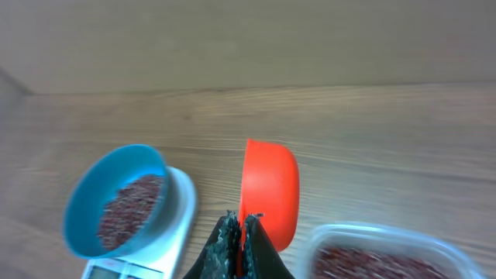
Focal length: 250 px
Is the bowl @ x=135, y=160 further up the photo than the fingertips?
Yes.

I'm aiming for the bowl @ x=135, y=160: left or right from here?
Confirmed: left.

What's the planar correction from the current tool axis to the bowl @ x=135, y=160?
Move the gripper 7.3 inches left and 5.3 inches down.

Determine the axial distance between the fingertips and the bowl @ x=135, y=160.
11.4 inches.

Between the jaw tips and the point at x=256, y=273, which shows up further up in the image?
In the image, the jaw tips appear further up.

